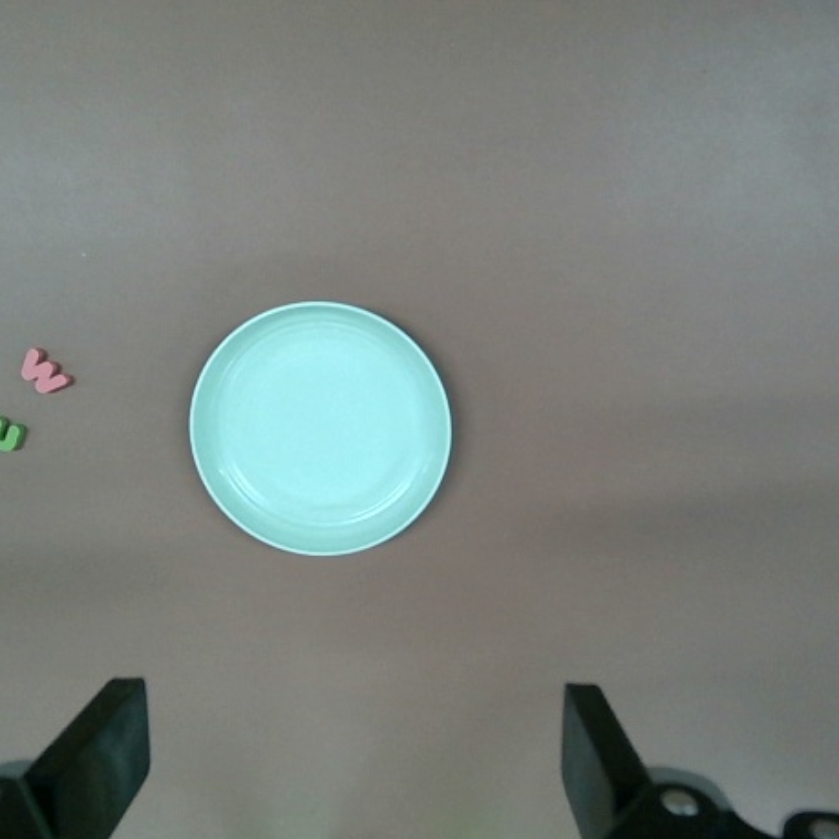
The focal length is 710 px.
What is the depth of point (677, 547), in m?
0.588
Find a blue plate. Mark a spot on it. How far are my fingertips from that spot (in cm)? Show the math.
Where the fingertips would meet: at (361, 699), depth: about 16.4 cm
Blue plate: at (320, 421), depth: about 55.6 cm
Ahead = object depth - fingertip depth = 55.6 - 16.4 = 39.2 cm
Right of the fingertips: about -5.8 cm
Down from the fingertips: about -7.6 cm
Total distance = sqrt(ahead^2 + right^2 + down^2) = sqrt(39.2^2 + (-5.8)^2 + (-7.6)^2) = 40.3 cm
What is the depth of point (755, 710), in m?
0.623
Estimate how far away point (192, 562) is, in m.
0.589
